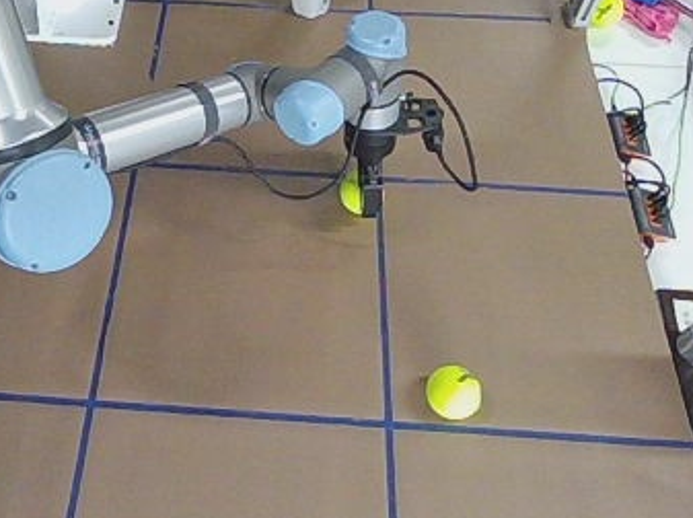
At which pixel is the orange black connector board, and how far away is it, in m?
(648, 192), 1.302 m
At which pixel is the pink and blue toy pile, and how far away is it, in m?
(648, 1), 1.609 m
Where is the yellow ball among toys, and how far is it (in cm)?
(609, 11), 154.4 cm
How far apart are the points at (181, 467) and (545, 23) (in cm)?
105.7
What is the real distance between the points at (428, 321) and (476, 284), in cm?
9.9
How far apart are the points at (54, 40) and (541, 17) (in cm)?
92.8
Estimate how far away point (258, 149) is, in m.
1.27
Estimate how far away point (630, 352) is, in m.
1.07
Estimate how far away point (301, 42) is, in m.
1.41
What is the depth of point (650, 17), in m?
1.57
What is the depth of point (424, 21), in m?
1.45
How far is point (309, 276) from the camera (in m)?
1.14
